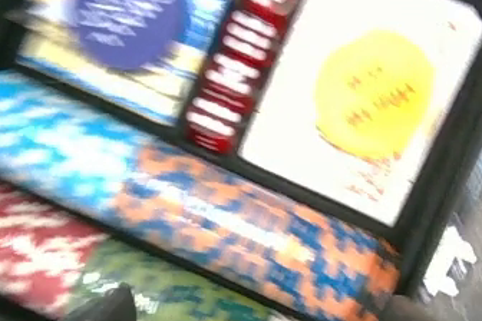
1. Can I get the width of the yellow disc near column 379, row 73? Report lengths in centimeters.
4.2
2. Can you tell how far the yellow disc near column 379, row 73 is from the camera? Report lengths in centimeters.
23.8
